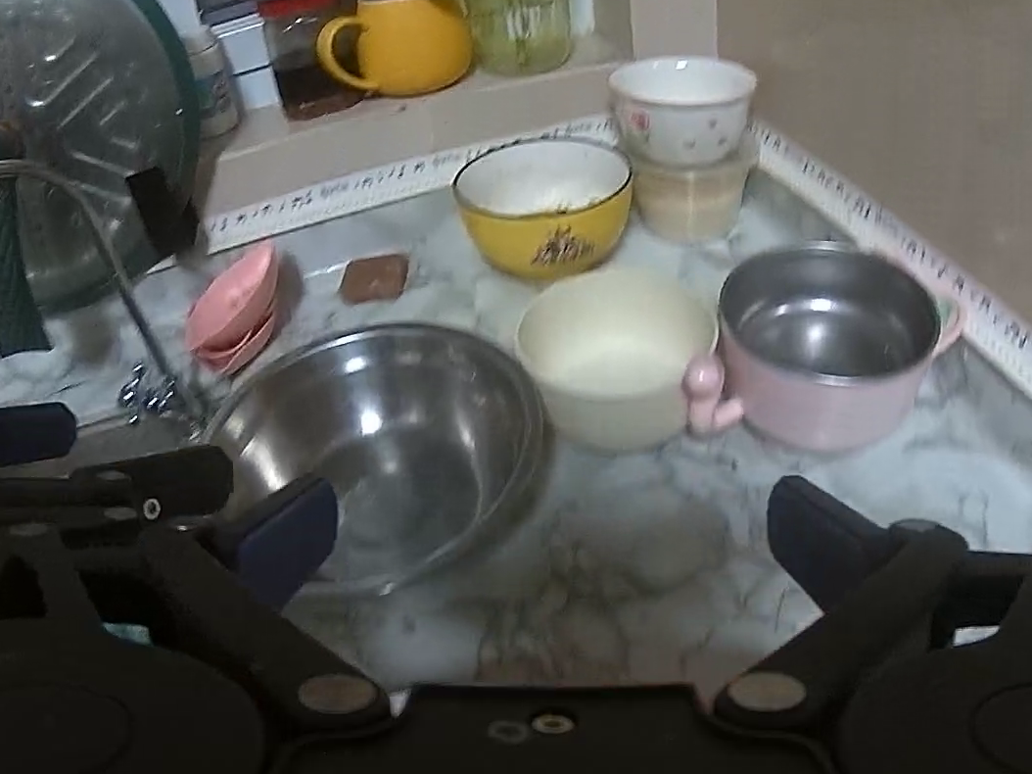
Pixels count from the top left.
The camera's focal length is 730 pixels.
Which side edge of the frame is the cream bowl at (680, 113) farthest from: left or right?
left
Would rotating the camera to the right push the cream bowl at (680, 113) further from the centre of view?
no
